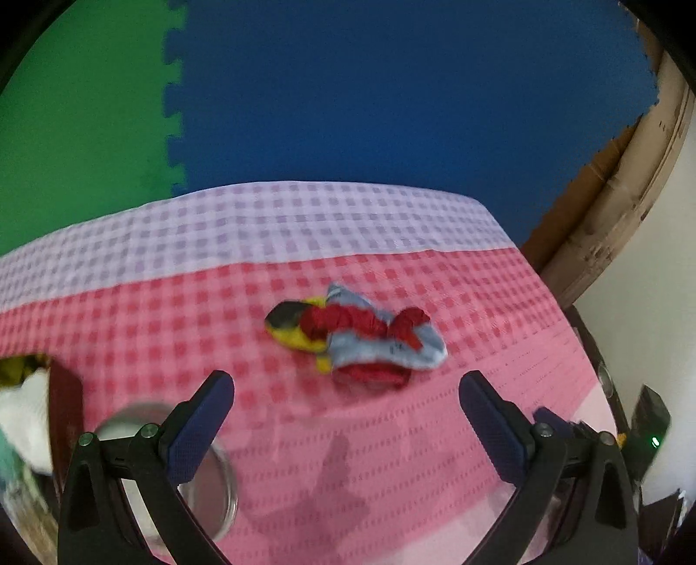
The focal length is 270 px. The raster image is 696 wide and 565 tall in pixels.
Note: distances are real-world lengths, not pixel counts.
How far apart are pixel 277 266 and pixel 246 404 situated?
14.4 cm

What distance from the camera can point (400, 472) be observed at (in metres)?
0.17

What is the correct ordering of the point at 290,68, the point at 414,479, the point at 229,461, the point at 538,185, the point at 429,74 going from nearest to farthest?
1. the point at 229,461
2. the point at 414,479
3. the point at 290,68
4. the point at 429,74
5. the point at 538,185

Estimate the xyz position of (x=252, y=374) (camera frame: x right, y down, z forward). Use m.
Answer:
(-0.074, 0.063, 0.198)

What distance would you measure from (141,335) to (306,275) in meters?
0.18

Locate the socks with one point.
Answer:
(355, 337)

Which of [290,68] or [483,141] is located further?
[483,141]

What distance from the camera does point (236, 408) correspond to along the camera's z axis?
17.8 centimetres

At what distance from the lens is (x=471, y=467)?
18.4 cm

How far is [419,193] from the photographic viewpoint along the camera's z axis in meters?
0.44

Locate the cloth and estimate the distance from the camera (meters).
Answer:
(435, 456), 0.187 meters

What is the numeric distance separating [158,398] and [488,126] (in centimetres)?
58.9

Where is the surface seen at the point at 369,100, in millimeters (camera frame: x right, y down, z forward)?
(31, -257, 284)

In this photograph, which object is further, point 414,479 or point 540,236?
point 540,236

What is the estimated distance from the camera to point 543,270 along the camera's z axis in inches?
44.62

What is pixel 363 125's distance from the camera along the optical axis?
12.38 inches

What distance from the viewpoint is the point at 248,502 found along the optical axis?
136 millimetres

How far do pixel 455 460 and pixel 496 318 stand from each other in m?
0.19

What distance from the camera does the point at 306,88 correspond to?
249mm
